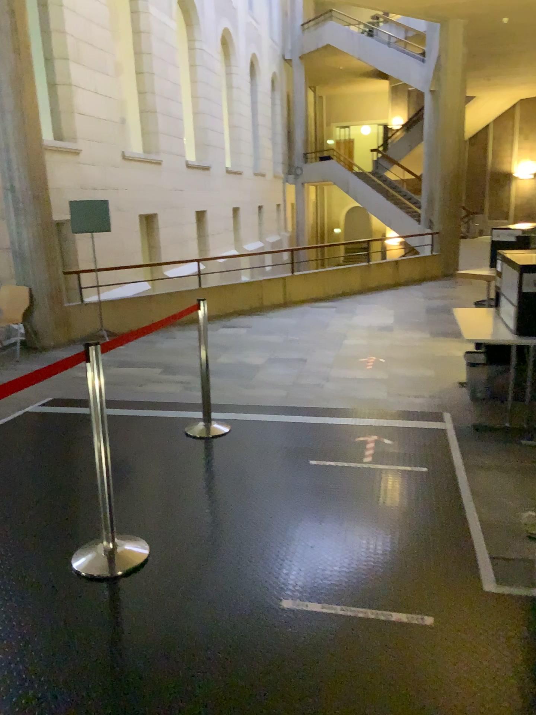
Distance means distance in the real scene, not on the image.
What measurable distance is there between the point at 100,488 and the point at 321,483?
1.35 metres

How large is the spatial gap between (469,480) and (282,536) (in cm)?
135

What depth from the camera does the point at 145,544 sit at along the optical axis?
2.82 meters

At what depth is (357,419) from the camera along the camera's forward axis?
468cm

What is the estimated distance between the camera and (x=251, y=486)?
137 inches

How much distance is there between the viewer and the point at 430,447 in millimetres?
4031

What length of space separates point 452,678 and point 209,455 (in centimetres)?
232

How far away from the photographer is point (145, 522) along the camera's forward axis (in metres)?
3.06

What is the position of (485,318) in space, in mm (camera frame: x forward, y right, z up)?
(4781, 1761, 251)

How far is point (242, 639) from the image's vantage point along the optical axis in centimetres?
217

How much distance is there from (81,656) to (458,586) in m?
1.50

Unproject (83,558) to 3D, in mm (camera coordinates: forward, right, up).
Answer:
(2596, -800, -912)

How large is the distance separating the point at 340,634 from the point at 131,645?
2.50ft

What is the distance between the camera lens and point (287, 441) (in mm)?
4242

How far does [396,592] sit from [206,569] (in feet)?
2.69

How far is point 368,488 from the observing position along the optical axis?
3414 mm

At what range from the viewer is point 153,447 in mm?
4211

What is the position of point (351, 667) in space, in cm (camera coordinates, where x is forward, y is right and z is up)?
(202, 29, -108)
